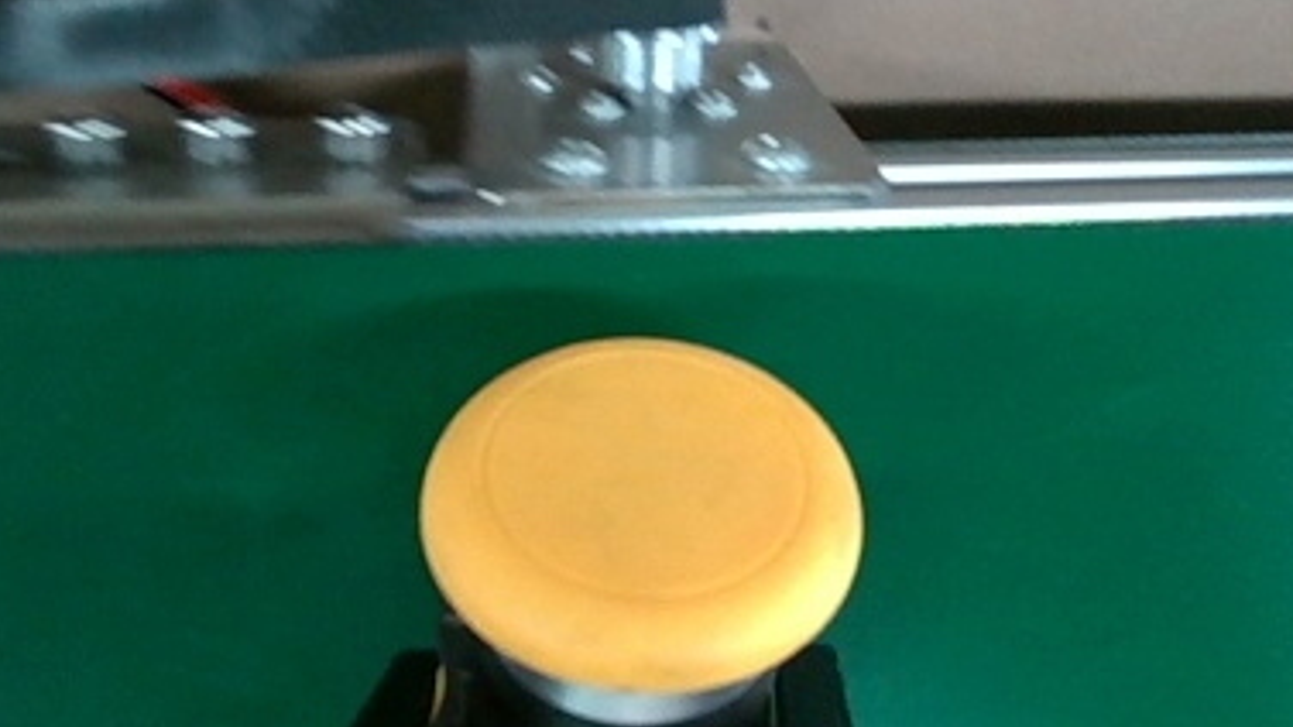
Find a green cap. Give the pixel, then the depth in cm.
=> There isn't a green cap in this view.
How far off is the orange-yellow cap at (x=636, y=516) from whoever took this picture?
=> 12 cm.
